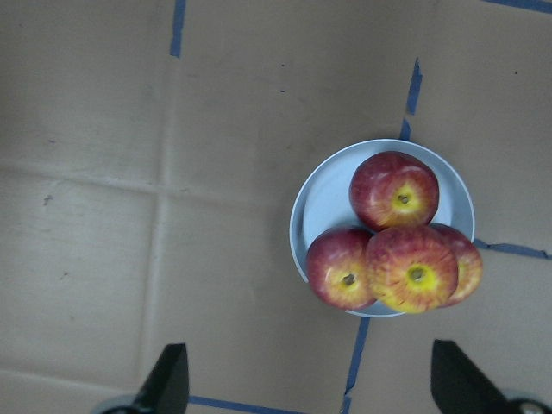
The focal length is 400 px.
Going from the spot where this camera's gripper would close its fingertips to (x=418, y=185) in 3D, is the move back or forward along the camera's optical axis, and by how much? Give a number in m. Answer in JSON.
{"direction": "forward", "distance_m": 0.179}

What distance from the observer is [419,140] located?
15.84 inches

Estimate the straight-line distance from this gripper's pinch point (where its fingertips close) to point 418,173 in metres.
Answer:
0.23

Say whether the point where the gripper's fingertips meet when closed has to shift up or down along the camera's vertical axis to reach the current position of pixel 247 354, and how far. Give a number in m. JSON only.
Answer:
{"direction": "down", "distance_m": 0.107}

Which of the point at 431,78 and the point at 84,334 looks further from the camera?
the point at 84,334

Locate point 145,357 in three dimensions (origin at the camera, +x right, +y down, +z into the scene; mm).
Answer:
(-148, 168, 450)

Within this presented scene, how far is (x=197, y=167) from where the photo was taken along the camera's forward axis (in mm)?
409

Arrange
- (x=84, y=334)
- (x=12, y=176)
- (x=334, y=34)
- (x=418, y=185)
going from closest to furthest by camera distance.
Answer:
(x=418, y=185) < (x=334, y=34) < (x=12, y=176) < (x=84, y=334)

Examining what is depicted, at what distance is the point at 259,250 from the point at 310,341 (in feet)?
0.39

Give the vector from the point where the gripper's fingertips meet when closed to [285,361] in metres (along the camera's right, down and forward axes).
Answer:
(-0.003, 0.115, 0.290)

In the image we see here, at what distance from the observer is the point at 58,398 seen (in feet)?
1.51

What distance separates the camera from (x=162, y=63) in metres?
0.39

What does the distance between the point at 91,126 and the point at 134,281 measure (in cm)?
16.8

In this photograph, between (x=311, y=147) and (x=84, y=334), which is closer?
(x=311, y=147)

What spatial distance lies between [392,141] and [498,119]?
114mm

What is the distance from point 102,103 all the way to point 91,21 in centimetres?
7.7

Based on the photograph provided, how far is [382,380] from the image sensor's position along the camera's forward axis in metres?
0.46

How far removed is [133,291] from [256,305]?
0.14 metres

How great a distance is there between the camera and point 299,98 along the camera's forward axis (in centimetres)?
39.5

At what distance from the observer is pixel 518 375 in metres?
0.45

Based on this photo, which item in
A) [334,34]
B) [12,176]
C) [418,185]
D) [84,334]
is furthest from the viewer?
[84,334]

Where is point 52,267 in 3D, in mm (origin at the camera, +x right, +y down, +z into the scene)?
(-242, 64, 430)

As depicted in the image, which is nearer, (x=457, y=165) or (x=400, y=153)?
(x=400, y=153)

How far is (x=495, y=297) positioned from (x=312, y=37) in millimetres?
336

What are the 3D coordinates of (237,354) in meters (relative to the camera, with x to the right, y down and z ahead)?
(-0.044, 0.163, 0.449)

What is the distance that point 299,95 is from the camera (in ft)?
1.29

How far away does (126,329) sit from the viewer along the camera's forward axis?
44.4 cm
